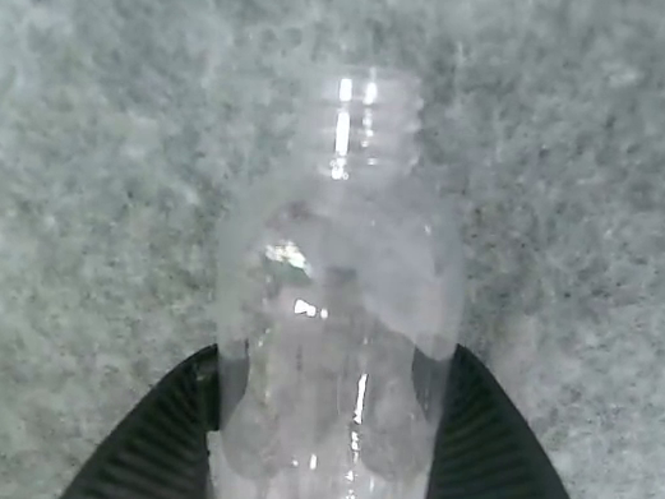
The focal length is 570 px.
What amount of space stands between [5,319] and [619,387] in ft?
0.47

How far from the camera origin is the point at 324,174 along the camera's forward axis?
10.9 centimetres

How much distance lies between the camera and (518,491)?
8.6 centimetres

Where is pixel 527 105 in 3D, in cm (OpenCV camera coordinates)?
(3.9, -2.9, 11.4)

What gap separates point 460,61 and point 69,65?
0.244ft

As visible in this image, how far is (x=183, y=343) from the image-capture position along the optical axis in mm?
132

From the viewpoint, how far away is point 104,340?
0.435 feet

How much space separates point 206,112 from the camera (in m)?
0.12

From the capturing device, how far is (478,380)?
11.3 cm

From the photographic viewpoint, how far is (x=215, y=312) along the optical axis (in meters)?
0.12

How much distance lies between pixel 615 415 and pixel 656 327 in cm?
2.5

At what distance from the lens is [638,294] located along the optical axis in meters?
0.13

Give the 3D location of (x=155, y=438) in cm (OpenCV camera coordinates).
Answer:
(-3.0, 3.2, 9.8)

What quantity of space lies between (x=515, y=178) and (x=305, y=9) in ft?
0.17

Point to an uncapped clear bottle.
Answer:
(342, 236)
